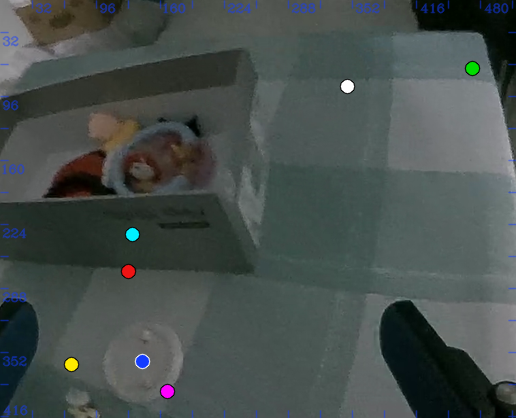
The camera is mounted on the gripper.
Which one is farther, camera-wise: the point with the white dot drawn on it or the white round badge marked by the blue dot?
The point with the white dot drawn on it.
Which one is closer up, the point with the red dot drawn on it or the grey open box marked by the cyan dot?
The grey open box marked by the cyan dot.
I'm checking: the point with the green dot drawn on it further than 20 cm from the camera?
Yes.
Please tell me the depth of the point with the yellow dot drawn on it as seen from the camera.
19.0 cm.
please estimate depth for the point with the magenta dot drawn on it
17.3 cm.
